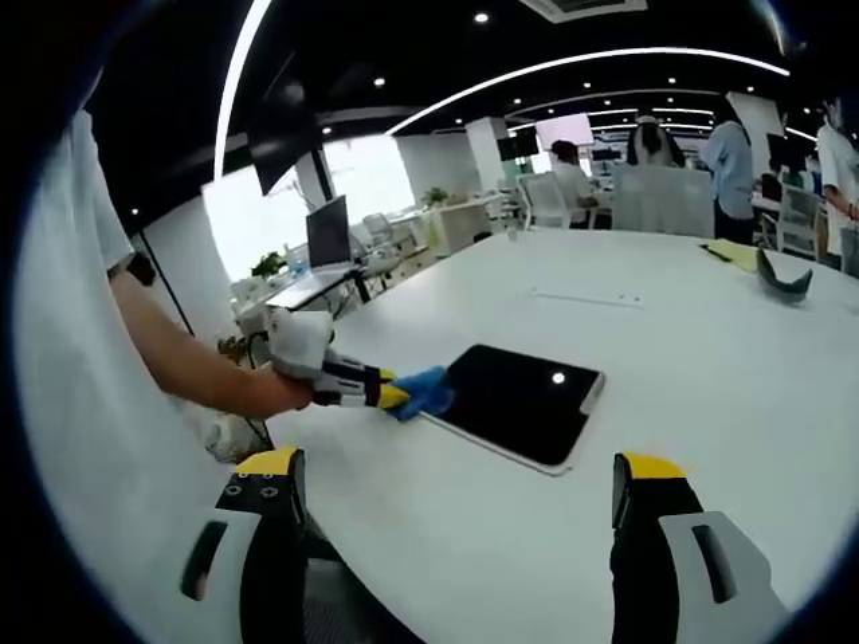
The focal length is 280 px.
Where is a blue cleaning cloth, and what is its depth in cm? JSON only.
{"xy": [431, 396], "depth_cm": 38.3}
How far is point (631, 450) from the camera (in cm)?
22.6
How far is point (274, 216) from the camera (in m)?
3.590
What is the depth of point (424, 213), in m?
4.046
